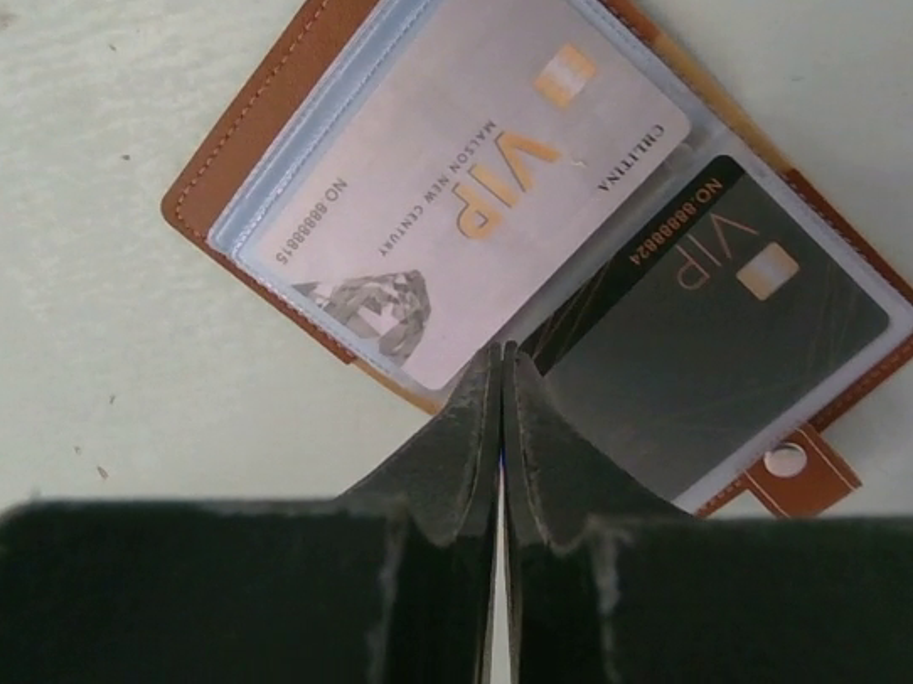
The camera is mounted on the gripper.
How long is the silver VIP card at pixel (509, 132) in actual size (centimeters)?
8.5 cm
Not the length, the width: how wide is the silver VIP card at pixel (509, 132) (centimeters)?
5.3 cm
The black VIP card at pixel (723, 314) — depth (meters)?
0.160 m
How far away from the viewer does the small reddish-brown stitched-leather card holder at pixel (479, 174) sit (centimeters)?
15.3 cm
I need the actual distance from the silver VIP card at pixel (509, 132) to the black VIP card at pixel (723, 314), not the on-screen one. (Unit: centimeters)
6.1 cm
